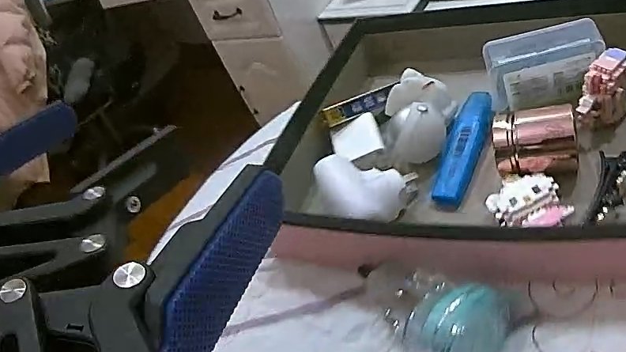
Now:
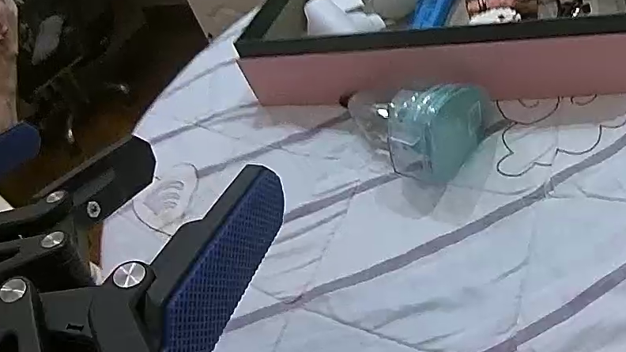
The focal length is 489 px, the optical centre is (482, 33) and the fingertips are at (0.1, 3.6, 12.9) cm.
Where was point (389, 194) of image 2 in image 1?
out of view
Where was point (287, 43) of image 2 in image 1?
[298, 217]
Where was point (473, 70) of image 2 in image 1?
[501, 264]
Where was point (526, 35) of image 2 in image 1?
[561, 236]
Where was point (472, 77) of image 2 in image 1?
[499, 272]
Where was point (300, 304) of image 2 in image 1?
out of view
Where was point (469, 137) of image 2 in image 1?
[495, 338]
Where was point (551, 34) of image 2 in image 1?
[588, 237]
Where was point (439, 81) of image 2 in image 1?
[464, 275]
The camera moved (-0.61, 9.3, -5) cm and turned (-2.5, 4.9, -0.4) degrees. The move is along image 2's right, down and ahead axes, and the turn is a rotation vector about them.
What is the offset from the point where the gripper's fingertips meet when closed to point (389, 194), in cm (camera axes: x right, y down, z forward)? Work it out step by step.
In image 1: out of view, so can't triangulate
Depth by eye ≈ 26.6 cm
Right of the camera ≈ -5.4 cm
Down from the camera ≈ 9.2 cm
From the fingertips = (right, down, depth) − fingertips = (-5.4, 9.2, 26.6) − (0.1, 3.6, 12.9) = (-5.5, 5.6, 13.7) cm
Between the fingers? no
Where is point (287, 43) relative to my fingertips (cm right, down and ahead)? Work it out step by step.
In image 1: (298, 217)
Lens distortion: too large to triangulate
Depth by eye ≈ 31.5 cm
Right of the camera ≈ -13.4 cm
Down from the camera ≈ 0.7 cm
From the fingertips = (right, down, depth) − fingertips = (-13.4, 0.7, 31.5) − (0.1, 3.6, 12.9) = (-13.5, -2.9, 18.6) cm
Between the fingers? no
